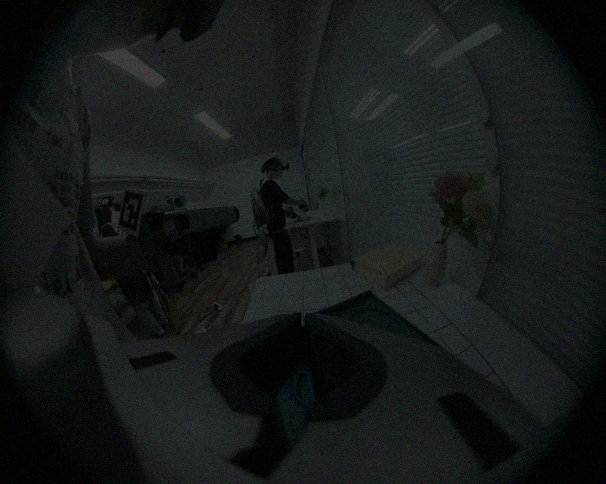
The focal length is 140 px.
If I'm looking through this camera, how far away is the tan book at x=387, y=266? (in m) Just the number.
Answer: 0.403
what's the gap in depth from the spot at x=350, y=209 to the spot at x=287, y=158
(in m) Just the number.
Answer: 2.971
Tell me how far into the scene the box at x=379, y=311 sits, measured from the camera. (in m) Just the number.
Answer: 0.231
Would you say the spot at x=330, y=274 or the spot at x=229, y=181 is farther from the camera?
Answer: spot at x=229, y=181
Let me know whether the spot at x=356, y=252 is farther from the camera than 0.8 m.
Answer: Yep
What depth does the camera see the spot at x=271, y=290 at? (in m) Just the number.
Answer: 0.467
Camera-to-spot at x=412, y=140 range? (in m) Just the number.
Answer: 0.380
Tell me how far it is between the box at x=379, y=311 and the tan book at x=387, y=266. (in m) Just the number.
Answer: 0.216
